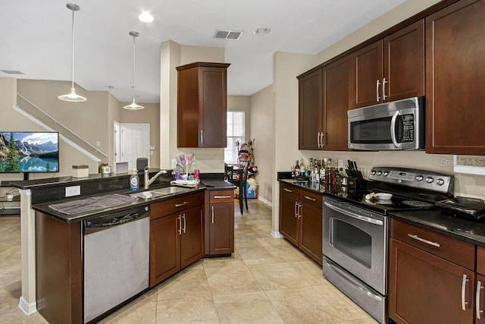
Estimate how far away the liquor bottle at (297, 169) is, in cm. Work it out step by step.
Endpoints: (297, 160), (297, 176)
Actual size ≈ 24.7 cm
Size in pixels = 176 - 160 = 16 px
Focal length ≈ 290 px
Depth = focal length × actual size / size in pixels = 290 × 24.7 / 16 = 447.7 cm
